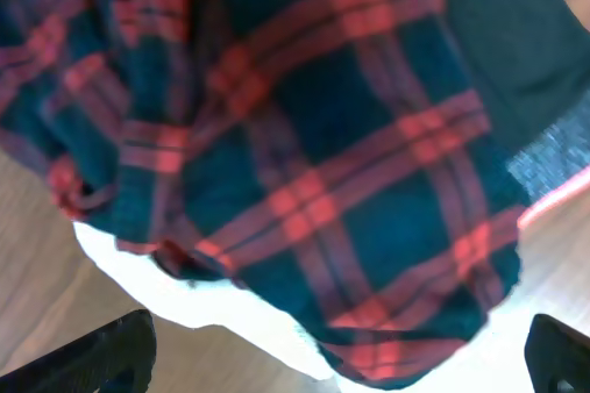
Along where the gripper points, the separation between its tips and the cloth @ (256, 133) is 4.9 in.
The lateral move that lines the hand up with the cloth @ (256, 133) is 1.8 in to the left.
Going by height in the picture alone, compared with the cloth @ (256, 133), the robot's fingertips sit lower.
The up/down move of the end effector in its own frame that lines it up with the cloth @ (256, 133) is 0.9 in up.
